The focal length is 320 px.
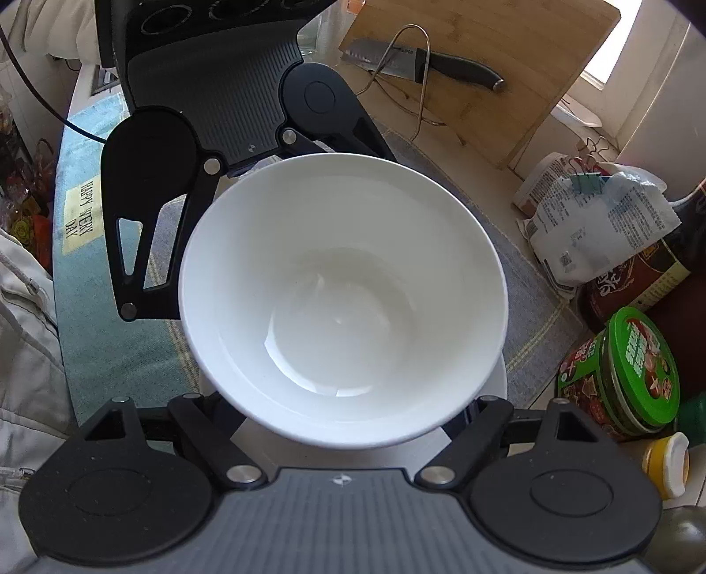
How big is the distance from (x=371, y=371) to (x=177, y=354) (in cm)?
15.5

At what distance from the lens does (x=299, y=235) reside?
131mm

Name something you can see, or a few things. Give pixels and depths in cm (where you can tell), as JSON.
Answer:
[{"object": "green-lidded jar", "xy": [640, 367]}, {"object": "woven grey mat", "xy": [521, 283], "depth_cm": 27.8}]

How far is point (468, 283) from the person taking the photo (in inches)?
4.48

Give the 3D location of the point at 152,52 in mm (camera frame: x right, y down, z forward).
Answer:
(-74, -97, 84)

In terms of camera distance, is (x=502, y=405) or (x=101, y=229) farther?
(x=101, y=229)

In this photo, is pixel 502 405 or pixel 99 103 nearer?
pixel 502 405

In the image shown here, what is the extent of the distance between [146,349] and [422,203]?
0.685 feet

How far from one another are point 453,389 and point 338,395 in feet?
0.150

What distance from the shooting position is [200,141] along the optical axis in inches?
4.48

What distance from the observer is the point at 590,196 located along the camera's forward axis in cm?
22.5

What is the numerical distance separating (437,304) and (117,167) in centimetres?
13.8

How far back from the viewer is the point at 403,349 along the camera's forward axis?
0.423 ft

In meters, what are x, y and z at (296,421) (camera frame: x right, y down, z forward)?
(-0.012, 0.031, 0.082)

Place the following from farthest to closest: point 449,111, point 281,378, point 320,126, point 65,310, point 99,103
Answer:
point 99,103, point 449,111, point 65,310, point 320,126, point 281,378

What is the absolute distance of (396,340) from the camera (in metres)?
0.132

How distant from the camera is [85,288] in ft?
0.739

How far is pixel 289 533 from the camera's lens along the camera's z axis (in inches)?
1.56
